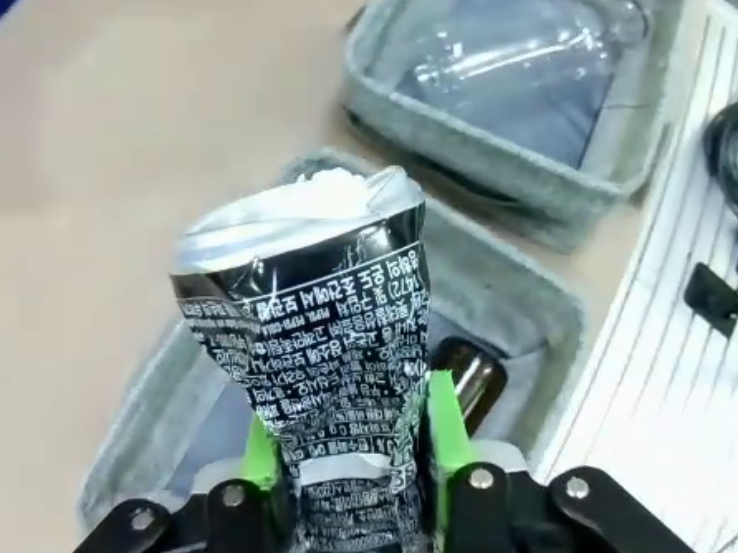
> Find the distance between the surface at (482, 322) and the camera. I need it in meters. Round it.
The depth is 0.43 m.
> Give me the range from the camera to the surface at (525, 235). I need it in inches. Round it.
The surface at (525, 235) sits about 18 in away.
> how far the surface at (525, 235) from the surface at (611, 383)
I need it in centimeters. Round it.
roughly 23 cm
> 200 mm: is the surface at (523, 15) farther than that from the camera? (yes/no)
Yes
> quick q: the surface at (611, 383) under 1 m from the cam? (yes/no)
Yes
